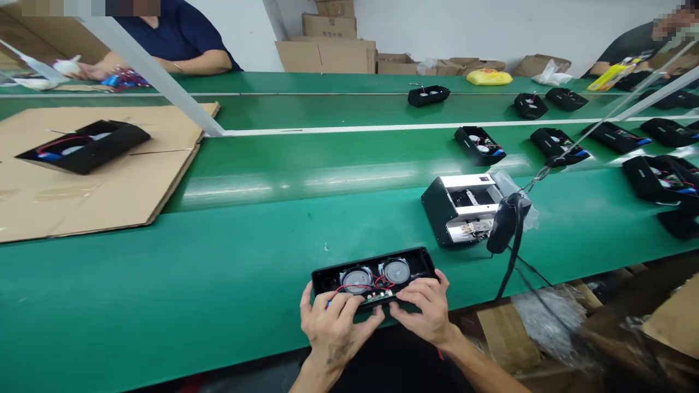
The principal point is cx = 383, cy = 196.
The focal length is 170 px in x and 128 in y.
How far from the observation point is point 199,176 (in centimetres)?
53.1

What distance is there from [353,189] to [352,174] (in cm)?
7.9

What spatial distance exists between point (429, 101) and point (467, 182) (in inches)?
31.39

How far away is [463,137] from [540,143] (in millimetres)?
363

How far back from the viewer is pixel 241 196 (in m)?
0.485

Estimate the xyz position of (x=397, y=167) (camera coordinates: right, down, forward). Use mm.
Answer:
(49, -133, 595)

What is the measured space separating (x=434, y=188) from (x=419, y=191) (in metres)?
0.126

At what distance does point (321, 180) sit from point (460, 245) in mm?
466

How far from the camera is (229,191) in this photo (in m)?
0.495

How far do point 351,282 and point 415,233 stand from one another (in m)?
0.203

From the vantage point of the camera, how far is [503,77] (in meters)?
1.087

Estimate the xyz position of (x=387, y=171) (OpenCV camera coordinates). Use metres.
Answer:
(0.010, -0.111, 0.574)

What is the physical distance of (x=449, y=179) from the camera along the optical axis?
37.9 cm

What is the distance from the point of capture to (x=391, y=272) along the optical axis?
0.335 m

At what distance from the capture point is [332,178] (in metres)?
0.548

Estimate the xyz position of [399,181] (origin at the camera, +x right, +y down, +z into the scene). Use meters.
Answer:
(0.049, -0.061, 0.550)

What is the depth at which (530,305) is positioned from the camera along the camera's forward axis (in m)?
0.722

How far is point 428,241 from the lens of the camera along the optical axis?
1.414 ft
